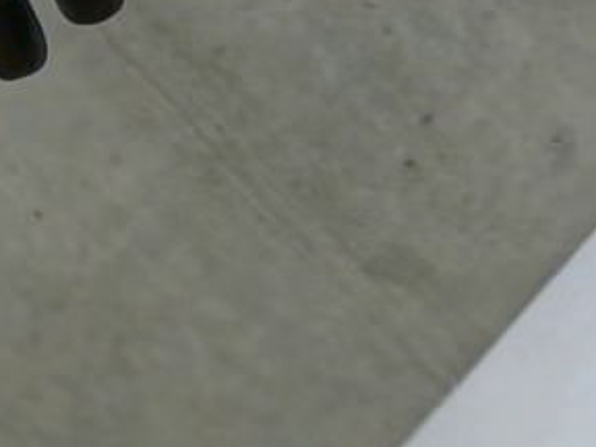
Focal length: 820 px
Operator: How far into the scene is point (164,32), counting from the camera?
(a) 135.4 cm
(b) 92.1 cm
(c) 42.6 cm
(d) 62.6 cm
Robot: (d)
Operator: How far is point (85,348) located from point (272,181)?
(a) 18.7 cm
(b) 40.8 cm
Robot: (a)
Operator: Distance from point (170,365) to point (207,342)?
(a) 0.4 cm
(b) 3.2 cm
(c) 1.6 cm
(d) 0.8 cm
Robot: (b)
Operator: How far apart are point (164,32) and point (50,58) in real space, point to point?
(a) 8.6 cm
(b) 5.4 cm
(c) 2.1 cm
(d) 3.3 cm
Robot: (a)
